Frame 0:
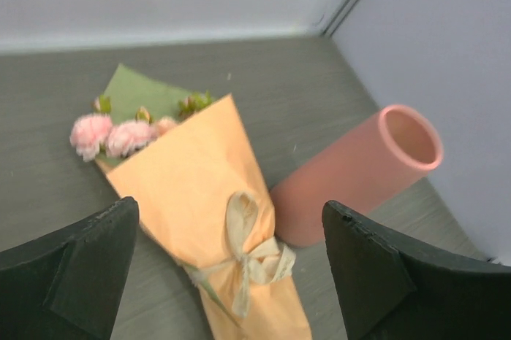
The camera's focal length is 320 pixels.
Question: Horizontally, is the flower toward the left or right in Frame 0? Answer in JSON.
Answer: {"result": "left"}

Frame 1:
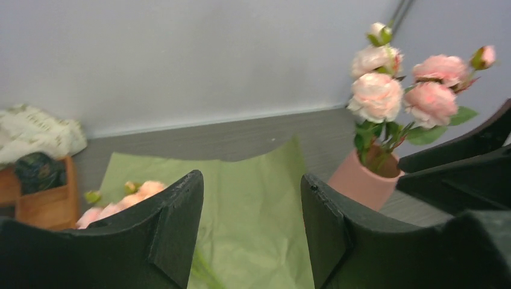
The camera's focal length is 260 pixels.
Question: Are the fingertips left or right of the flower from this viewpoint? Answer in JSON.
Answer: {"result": "left"}

